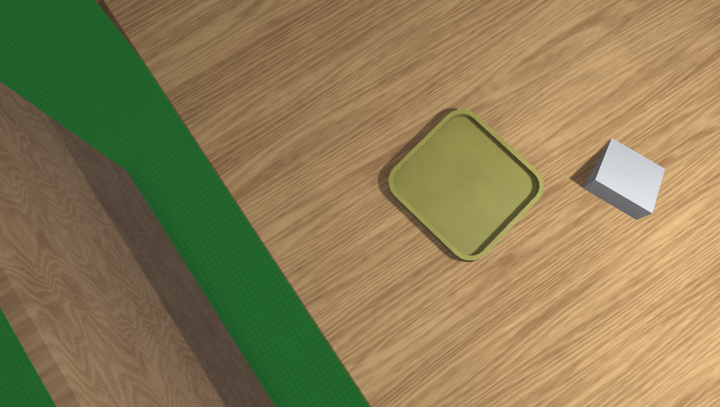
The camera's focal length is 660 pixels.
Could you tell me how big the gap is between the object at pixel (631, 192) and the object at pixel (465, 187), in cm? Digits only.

6.2

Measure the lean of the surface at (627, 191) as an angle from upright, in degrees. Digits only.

60

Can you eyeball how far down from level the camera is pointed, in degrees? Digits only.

79

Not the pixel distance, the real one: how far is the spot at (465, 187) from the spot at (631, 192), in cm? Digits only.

22.9

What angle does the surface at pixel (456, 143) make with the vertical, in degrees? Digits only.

90

